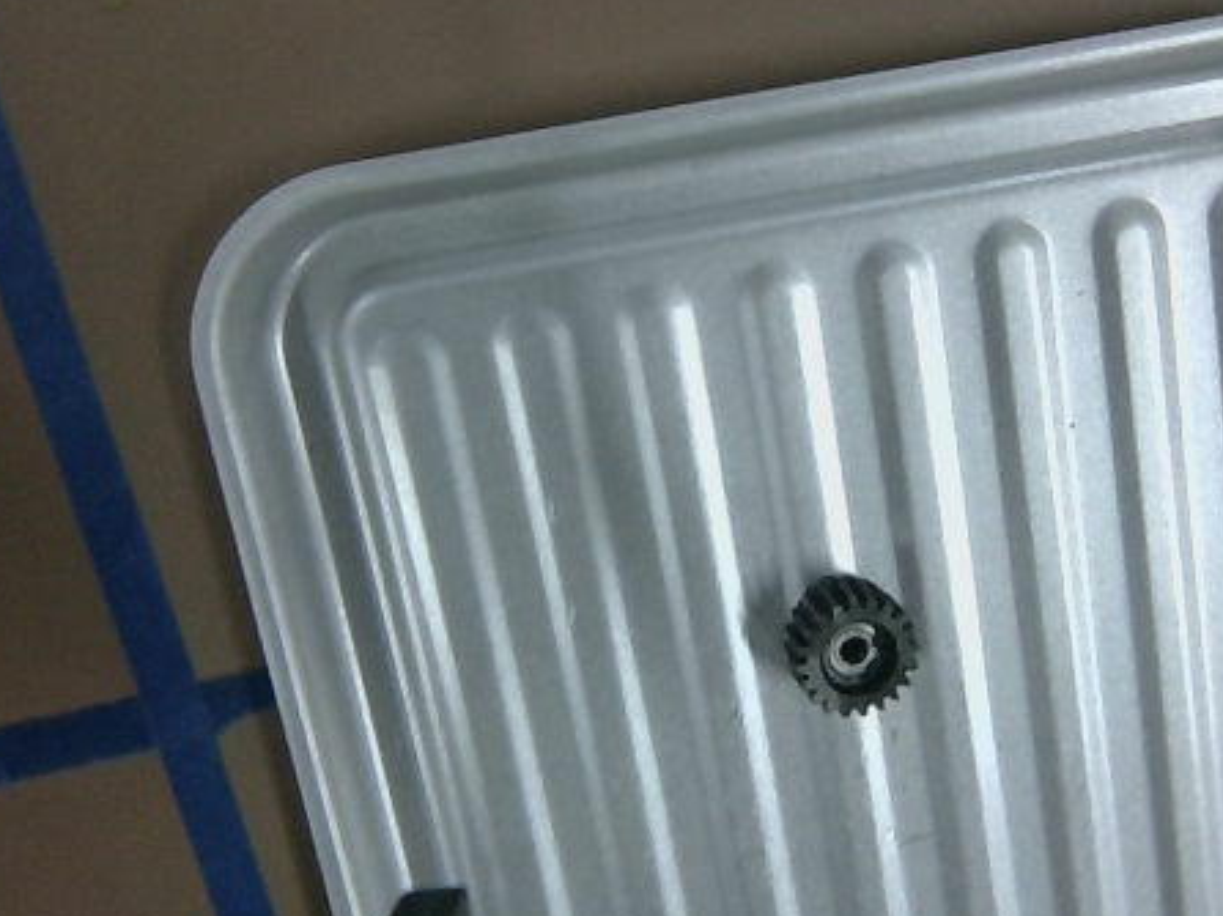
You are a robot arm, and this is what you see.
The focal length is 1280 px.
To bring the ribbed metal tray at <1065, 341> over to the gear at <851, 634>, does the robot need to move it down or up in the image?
Down.
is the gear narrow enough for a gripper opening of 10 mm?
No.
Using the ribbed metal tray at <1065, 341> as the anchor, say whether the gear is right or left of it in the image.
Left.
